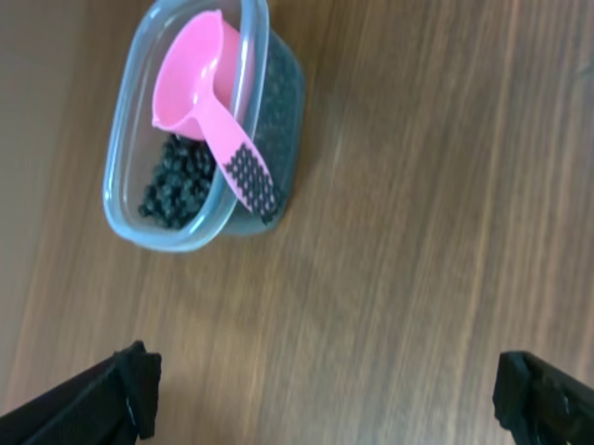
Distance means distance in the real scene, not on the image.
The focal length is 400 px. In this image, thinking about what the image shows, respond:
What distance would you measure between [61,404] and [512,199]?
0.611 feet

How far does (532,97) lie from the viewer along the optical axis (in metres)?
0.18

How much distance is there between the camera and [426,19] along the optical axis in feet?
0.74

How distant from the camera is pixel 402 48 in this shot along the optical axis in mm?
232

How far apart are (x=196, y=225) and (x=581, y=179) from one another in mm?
180

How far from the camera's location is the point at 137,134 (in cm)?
27.6

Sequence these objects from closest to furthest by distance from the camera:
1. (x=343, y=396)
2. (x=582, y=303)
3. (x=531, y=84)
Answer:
(x=582, y=303) < (x=531, y=84) < (x=343, y=396)

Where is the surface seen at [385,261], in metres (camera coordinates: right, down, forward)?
(0.049, 0.022, 0.219)

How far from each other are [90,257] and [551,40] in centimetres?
42.2

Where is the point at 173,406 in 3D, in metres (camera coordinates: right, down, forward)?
(-0.092, 0.138, 0.309)

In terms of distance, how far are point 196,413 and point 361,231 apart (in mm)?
182

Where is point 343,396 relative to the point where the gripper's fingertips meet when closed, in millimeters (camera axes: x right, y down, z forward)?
(19, 63, 128)

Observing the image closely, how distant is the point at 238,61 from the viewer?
0.672 ft

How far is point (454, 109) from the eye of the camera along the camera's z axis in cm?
20.7

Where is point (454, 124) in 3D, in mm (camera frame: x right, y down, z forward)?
(84, -52, 206)

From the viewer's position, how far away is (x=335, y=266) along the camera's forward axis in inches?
9.39

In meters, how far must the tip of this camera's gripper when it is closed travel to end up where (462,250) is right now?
0.13

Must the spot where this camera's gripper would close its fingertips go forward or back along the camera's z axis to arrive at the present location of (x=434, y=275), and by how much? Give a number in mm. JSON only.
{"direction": "forward", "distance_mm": 106}

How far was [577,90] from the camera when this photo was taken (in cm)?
17.2

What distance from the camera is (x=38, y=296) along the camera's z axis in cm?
47.6

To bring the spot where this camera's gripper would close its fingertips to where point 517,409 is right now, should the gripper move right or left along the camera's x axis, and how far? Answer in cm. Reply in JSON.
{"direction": "right", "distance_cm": 4.2}

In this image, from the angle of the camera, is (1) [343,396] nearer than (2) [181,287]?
Yes

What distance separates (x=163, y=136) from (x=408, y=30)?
6.92 inches

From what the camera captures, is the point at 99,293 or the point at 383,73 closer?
the point at 383,73

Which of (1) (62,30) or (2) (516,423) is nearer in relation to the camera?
(2) (516,423)

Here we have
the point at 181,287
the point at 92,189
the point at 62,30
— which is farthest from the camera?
the point at 62,30

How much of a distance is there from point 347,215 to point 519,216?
95mm
